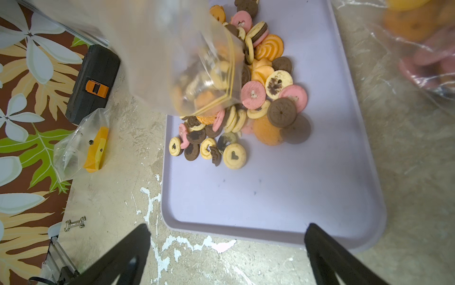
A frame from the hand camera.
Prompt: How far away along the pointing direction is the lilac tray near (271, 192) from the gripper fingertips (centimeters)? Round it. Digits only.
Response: 7

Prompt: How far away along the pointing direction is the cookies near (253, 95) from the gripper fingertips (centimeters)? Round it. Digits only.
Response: 13

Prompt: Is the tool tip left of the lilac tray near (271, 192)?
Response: Yes.

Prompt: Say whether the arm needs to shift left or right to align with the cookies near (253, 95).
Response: right

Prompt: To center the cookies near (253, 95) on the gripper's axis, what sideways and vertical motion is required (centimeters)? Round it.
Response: 3 to the right / 5 up

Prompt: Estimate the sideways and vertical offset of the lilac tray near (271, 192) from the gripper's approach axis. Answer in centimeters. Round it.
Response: 5 to the right / 4 down

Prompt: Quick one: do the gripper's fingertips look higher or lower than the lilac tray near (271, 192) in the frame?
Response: Lower.

